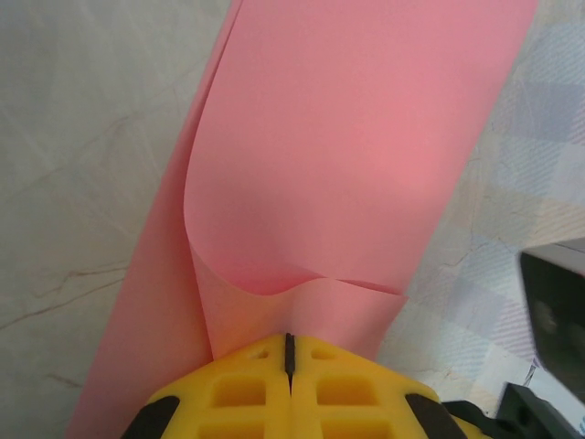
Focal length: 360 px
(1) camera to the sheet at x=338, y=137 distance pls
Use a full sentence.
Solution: The distance between the camera and the sheet at x=338, y=137 comes out to 8.1 cm.
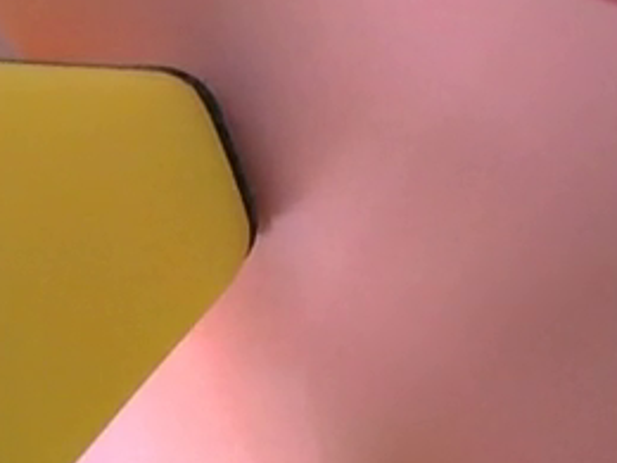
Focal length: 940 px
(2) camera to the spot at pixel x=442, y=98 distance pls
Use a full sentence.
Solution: The distance between the camera and the spot at pixel x=442, y=98 comes out to 6.2 cm.
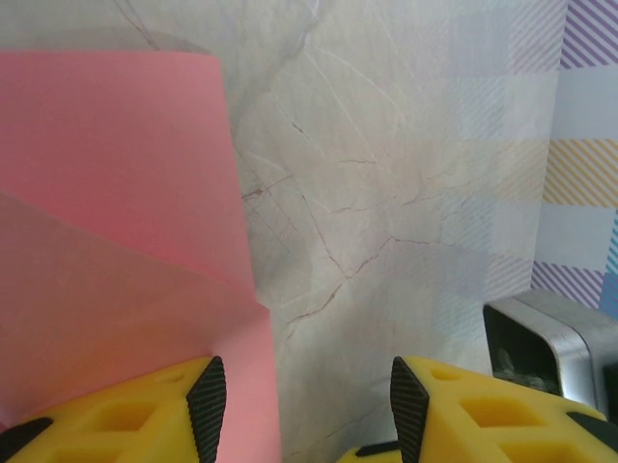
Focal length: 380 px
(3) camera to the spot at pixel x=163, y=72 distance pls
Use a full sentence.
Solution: The distance between the camera and the spot at pixel x=163, y=72 comes out to 7.7 cm.
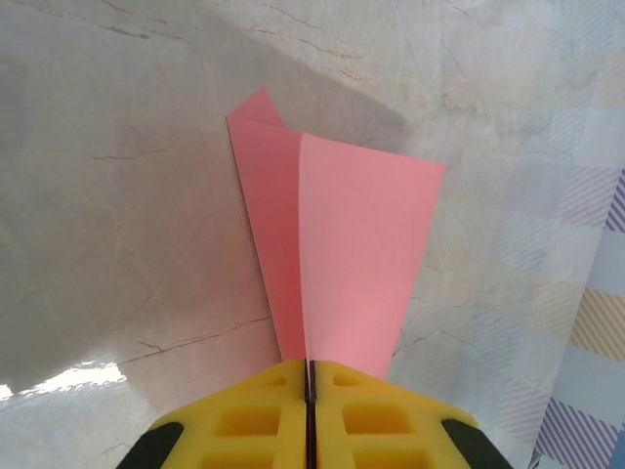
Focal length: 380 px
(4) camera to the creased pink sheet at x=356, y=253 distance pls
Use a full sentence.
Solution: The distance between the camera and the creased pink sheet at x=356, y=253 comes out to 15.8 cm.
